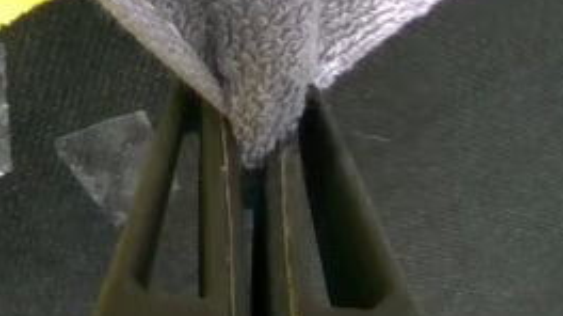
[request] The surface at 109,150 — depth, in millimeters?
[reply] 140 millimeters
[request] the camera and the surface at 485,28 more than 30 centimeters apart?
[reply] nope
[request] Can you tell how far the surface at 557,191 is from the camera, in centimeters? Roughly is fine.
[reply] 24 centimeters
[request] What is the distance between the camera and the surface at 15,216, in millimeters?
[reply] 133 millimeters
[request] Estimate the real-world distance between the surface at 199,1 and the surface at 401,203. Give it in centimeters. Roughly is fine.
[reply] 10 centimeters
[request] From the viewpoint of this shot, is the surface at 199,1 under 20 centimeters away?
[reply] yep
